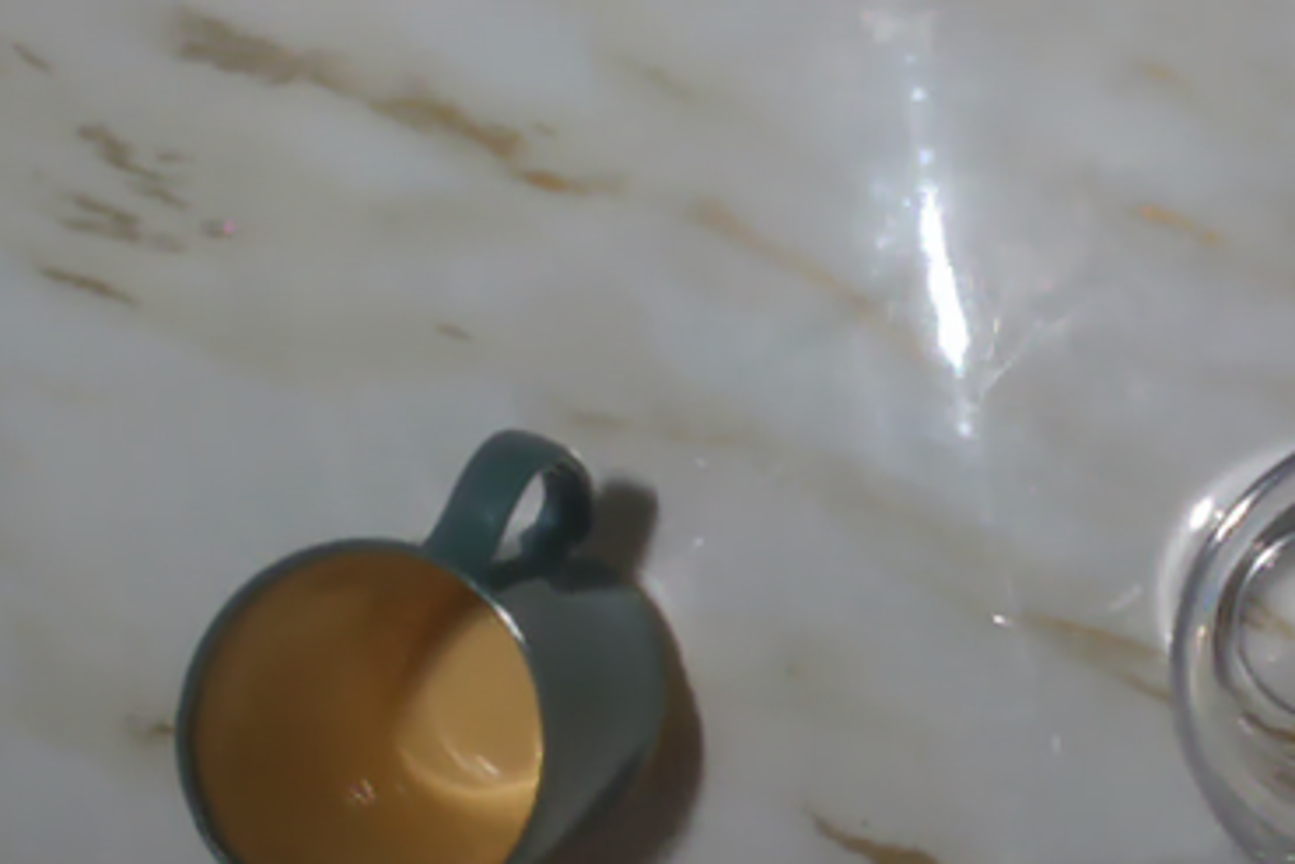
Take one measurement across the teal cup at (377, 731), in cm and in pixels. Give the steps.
Real size ≈ 12.1 cm
Edge pixels: (205, 832), (632, 584)
Size in the image = √((632 - 205)² + (832 - 584)²) = 494 px
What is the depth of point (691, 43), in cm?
41.3
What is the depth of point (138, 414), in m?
0.443
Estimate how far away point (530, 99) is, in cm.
42.0
